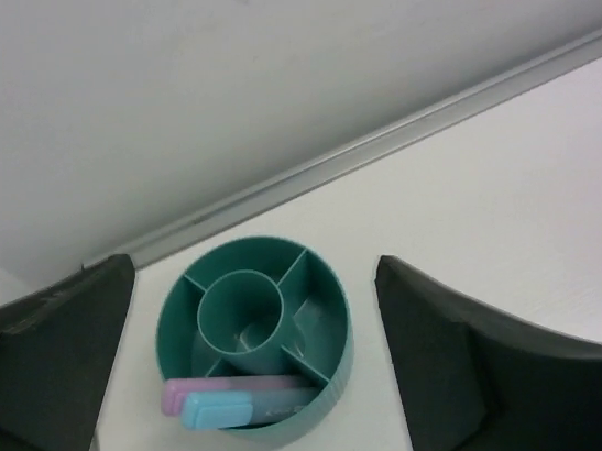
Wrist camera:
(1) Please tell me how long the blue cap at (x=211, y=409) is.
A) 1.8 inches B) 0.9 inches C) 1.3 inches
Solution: A
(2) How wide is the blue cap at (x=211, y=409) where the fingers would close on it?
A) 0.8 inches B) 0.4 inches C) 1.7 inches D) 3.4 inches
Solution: A
